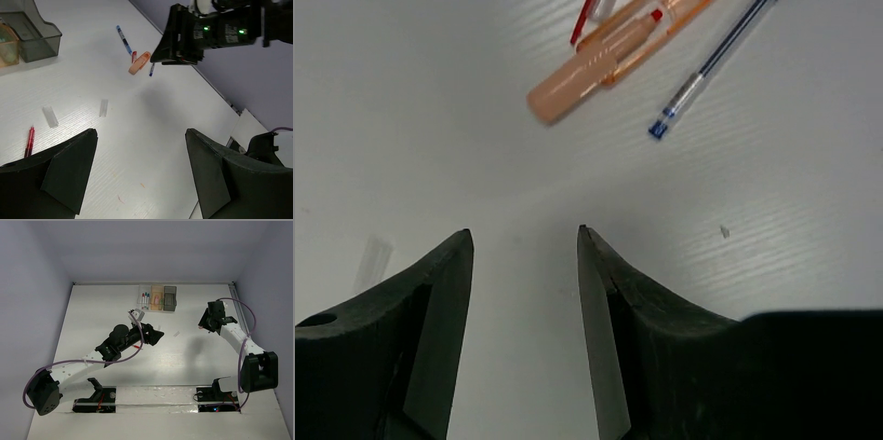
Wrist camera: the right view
Q: How far should the end effector advance along its axis to be level with the translucent orange highlighter at pixel (633,33)?
A: 11.1 centimeters along the approach axis.
Q: Sideways distance, fingertips to the translucent orange highlighter at pixel (633,33)?
A: About 5.2 centimeters to the right.
